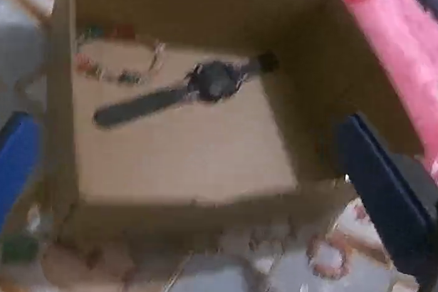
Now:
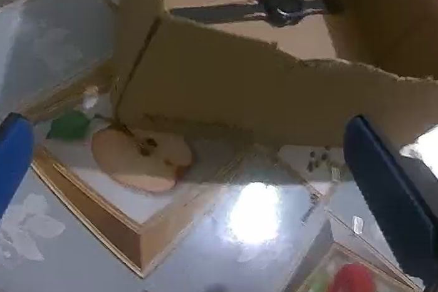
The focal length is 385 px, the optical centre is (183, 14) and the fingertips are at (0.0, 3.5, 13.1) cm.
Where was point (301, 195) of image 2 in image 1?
[244, 275]
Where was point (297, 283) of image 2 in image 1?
out of view
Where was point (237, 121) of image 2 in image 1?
[172, 232]
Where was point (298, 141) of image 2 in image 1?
[237, 227]
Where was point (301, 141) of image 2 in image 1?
[240, 227]
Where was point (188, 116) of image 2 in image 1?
[124, 236]
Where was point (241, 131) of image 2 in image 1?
[179, 232]
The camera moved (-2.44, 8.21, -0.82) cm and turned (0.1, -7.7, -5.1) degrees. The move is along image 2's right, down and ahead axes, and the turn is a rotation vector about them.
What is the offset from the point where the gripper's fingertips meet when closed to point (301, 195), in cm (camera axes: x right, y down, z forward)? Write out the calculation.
Same point in image 1: (244, 275)
Lens distortion: too large to triangulate
Estimated depth ≈ 26.0 cm
Right of the camera ≈ 8.9 cm
Down from the camera ≈ 13.8 cm
Offset = (right, down, depth) - fingertips = (8.9, 13.8, 26.0) - (0.0, 3.5, 13.1) = (8.9, 10.3, 12.9) cm
Between the fingers? no
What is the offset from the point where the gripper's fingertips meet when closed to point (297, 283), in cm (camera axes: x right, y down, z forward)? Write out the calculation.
Same point in image 1: out of view, so can't triangulate
Estimated depth ≈ 20.9 cm
Right of the camera ≈ 7.8 cm
Down from the camera ≈ 18.5 cm
Offset = (right, down, depth) - fingertips = (7.8, 18.5, 20.9) - (0.0, 3.5, 13.1) = (7.8, 15.0, 7.8) cm
Between the fingers? no
